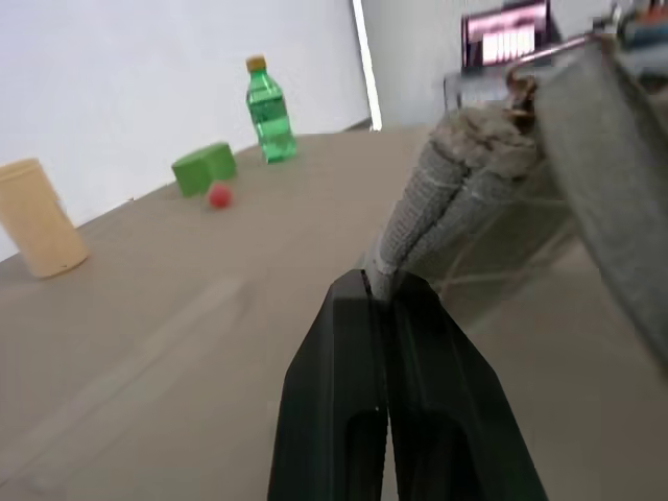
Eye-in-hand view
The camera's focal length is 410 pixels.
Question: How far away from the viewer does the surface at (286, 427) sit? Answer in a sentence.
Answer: It's 2.3 inches away.

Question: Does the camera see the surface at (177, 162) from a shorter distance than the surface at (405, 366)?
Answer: no

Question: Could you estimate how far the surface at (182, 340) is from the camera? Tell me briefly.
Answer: Estimated at 10.9 inches.

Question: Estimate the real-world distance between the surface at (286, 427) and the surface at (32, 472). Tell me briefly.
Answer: Straight line: 8.8 inches.

